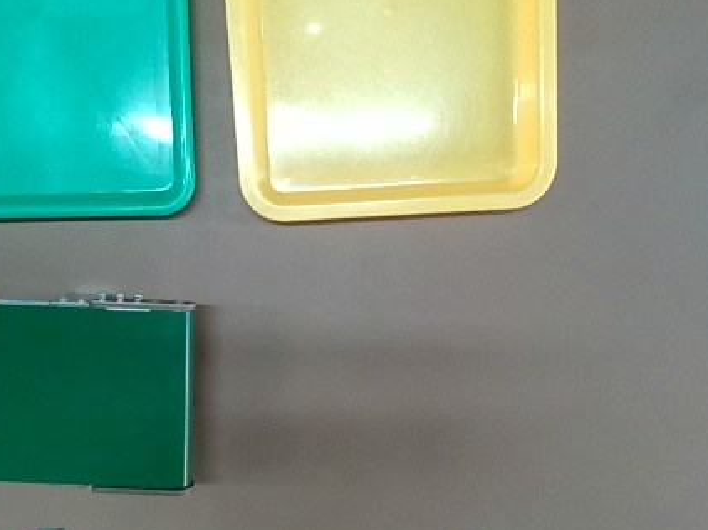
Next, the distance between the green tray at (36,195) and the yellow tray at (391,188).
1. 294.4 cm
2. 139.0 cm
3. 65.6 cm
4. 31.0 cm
4.
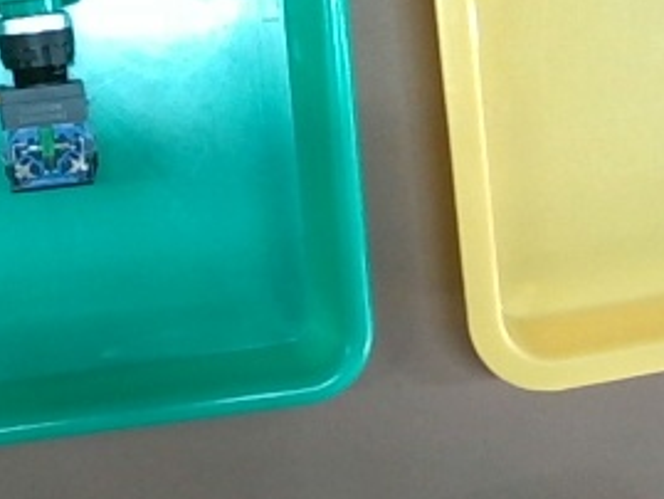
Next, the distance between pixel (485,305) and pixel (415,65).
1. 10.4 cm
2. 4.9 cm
1.
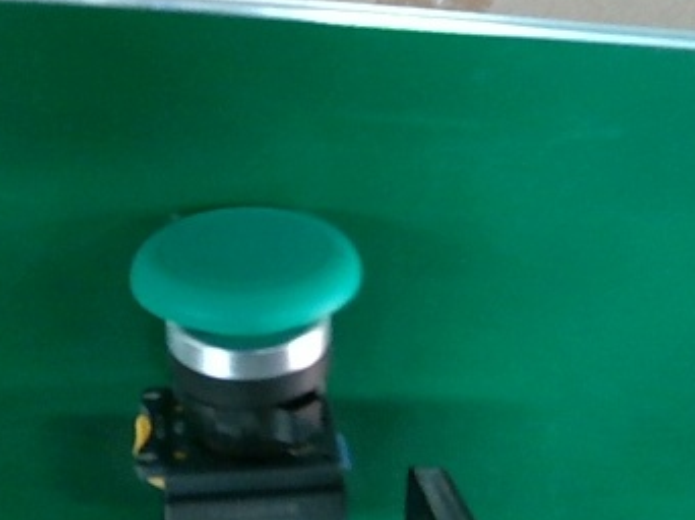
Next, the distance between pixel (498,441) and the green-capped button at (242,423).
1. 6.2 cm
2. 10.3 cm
1.
